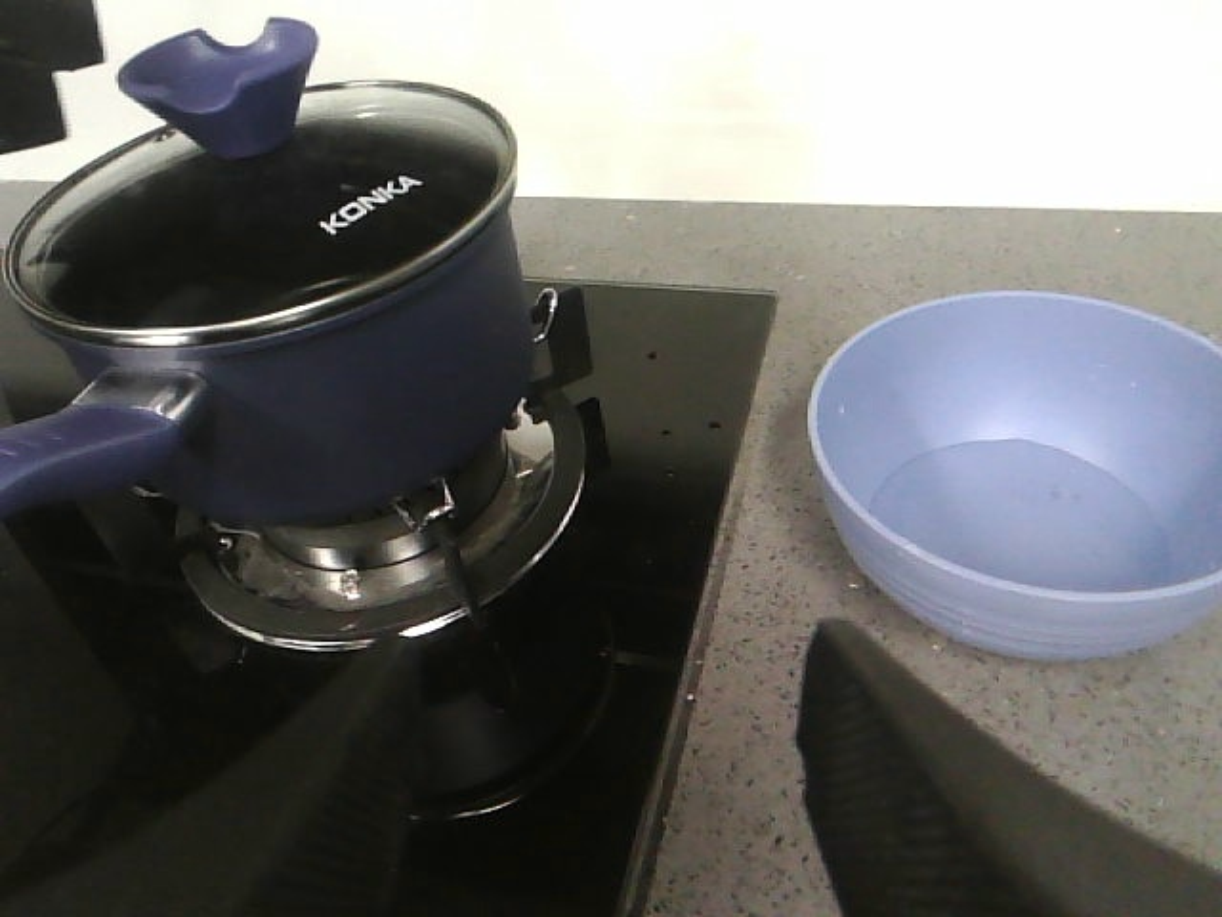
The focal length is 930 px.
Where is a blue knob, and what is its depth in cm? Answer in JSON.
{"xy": [231, 96], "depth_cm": 28.2}
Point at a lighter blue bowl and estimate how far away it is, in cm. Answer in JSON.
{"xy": [1016, 444], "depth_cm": 37.4}
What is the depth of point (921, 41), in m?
0.500
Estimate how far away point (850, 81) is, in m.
0.522
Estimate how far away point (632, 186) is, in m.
0.597
